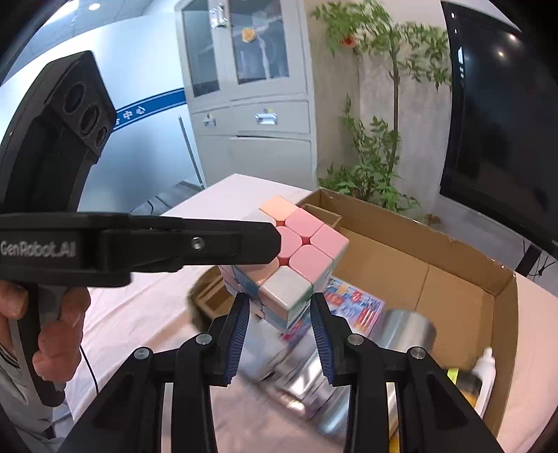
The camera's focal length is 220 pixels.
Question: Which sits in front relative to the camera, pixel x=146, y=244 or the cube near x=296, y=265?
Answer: Pixel x=146, y=244

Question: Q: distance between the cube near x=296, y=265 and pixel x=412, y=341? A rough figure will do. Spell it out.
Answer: Two hundred four millimetres

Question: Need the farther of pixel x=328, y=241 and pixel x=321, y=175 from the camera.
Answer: Pixel x=321, y=175

